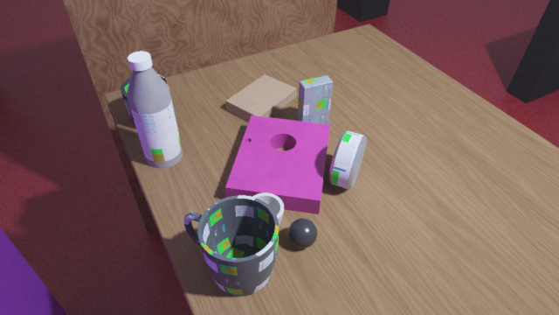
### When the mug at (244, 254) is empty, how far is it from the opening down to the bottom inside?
8.6 centimeters

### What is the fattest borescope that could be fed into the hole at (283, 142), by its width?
4.3 centimeters

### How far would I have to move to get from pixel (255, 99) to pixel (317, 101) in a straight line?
13.2 centimeters

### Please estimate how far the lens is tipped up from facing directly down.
46°

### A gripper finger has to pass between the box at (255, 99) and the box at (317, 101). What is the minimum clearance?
5.2 centimeters

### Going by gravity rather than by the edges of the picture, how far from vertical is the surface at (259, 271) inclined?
4°

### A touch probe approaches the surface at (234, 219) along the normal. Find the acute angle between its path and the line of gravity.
86°

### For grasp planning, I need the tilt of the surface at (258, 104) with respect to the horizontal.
0°

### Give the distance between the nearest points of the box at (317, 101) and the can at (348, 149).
9.0 centimeters

